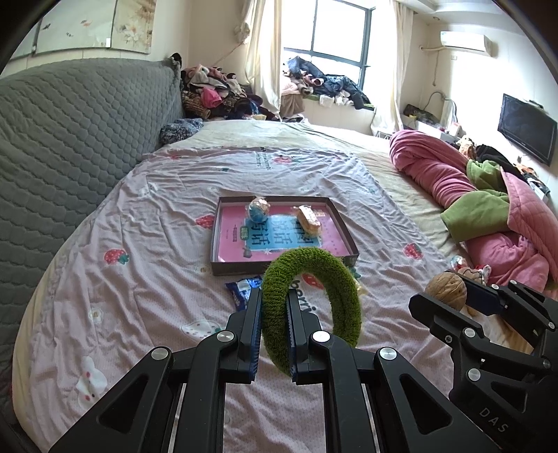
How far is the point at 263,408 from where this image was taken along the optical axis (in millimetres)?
218

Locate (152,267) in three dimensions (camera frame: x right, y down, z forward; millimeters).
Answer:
(-253, 59, 388)

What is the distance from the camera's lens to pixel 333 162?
870 mm

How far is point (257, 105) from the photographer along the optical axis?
6.366 ft

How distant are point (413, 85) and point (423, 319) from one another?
3.687 metres

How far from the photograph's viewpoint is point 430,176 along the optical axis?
0.737 meters

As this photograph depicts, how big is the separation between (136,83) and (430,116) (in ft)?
11.727

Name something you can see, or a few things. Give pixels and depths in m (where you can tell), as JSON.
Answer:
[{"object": "wide bed", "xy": [146, 251], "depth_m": 0.422}, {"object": "small wrapped cake", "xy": [308, 219], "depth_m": 0.508}, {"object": "round blue wrapped sweet", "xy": [259, 210], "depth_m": 0.497}, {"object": "shallow brown tray", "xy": [344, 230], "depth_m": 0.505}, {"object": "fuzzy green ring", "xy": [314, 289]}]

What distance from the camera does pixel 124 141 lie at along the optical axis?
72.1 centimetres

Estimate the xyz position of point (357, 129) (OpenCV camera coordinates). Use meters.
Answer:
(1.186, -1.585, 2.680)

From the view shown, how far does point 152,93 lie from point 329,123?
236.6 centimetres

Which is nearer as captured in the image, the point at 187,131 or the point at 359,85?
the point at 187,131

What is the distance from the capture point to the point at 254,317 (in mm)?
95

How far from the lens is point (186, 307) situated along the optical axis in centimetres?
33.2

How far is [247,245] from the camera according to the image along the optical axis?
469mm

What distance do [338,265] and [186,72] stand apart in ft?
7.502

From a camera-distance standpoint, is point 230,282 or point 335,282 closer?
point 335,282
